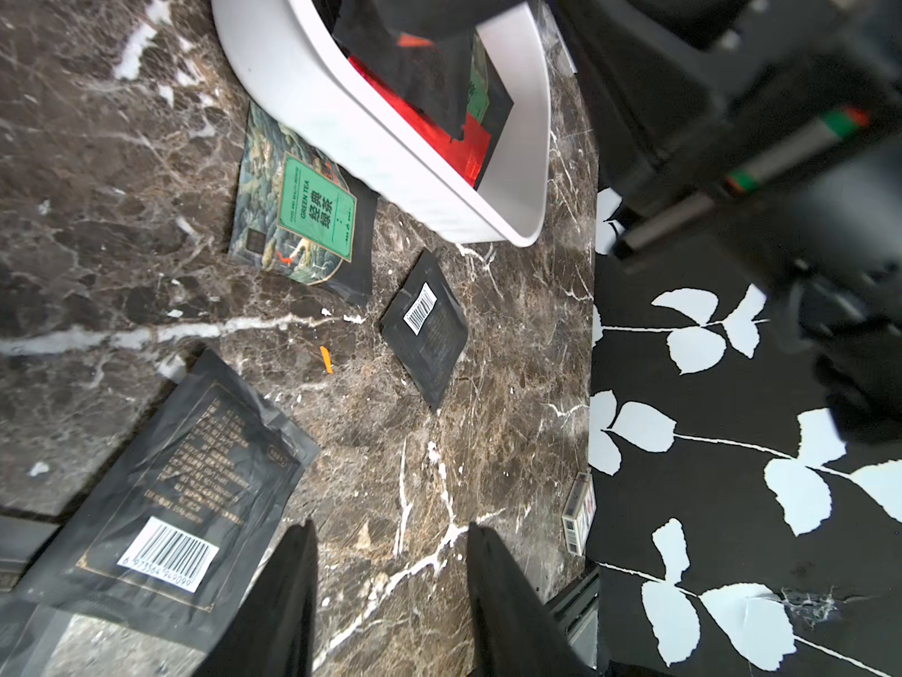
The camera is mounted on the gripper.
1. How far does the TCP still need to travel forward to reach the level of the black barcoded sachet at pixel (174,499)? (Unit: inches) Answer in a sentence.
Only counting the approach direction, the black barcoded sachet at pixel (174,499) is forward of the fingertip plane by 1.7 in.
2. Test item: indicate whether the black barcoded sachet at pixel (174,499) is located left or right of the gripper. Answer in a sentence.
In this image, the black barcoded sachet at pixel (174,499) sits on the gripper's left.
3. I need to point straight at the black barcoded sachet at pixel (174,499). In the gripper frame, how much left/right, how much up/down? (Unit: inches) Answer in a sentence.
The alignment correction needed for the black barcoded sachet at pixel (174,499) in the end effector's frame is 3.5 in to the left and 1.4 in down.
